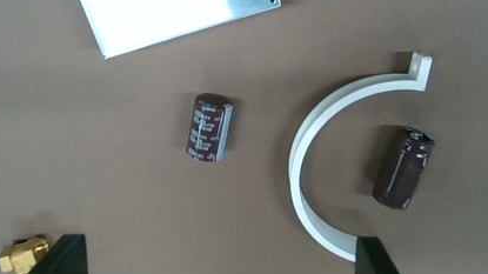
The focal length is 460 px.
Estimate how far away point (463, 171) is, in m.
0.382
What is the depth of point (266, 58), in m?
0.356
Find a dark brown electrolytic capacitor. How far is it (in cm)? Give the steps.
Pixel: (403, 165)
Edge pixels: (386, 206), (419, 130)
Apparent size = √((419 − 386)² + (206 − 130)²) = 83 px
Actual size ≈ 6.6 cm
Distance from the camera = focal length × actual size ÷ apparent size = 460 × 6.6 ÷ 83 = 36.6 cm
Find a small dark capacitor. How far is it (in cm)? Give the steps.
Pixel: (213, 109)
Edge pixels: (204, 160), (215, 94)
Apparent size = √((215 − 204)² + (160 − 94)²) = 67 px
Actual size ≈ 5.2 cm
Distance from the camera = focal length × actual size ÷ apparent size = 460 × 5.2 ÷ 67 = 35.7 cm
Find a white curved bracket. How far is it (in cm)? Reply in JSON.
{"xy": [341, 242], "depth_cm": 38.8}
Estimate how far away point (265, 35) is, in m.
0.350
